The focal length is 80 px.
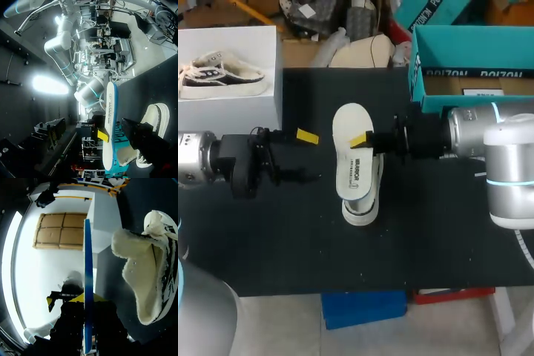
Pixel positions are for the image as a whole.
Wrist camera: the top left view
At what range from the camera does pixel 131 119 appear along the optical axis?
39.6 centimetres

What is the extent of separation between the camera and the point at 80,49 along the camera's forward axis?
4.260 m

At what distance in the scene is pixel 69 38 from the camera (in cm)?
43.6

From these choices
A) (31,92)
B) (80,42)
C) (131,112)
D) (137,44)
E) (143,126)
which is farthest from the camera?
(80,42)

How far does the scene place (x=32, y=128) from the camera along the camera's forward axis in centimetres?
155.3

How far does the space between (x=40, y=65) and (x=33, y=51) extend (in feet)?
2.043

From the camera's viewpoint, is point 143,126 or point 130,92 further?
point 130,92

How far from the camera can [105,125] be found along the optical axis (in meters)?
0.192

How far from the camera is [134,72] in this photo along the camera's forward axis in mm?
1570

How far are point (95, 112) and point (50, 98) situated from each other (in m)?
2.825

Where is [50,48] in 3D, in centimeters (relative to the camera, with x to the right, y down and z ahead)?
(-24.9, -26.5, 41.2)

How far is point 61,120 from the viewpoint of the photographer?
3.67 inches

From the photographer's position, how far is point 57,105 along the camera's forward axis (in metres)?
3.123

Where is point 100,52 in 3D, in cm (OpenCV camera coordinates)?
(32.4, -104.5, 205.2)

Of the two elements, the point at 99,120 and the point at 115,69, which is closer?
the point at 99,120

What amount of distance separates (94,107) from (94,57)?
346.9cm

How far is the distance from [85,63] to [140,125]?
1830 mm
